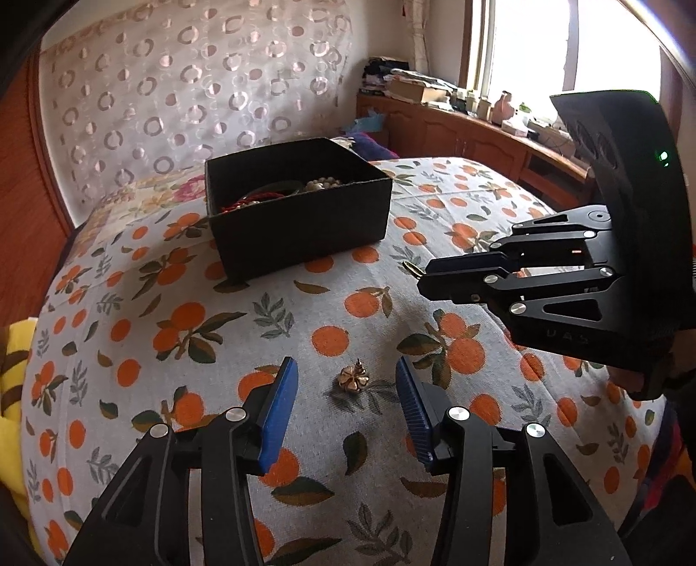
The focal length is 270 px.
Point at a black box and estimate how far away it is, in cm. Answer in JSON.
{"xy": [300, 227], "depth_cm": 16.9}
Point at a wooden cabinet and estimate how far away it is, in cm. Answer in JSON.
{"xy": [479, 135], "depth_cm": 110.8}
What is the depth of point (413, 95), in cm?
134.9
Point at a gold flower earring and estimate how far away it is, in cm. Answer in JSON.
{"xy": [353, 384], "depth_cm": 12.9}
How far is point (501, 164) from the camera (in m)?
1.08
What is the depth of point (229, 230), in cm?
14.5
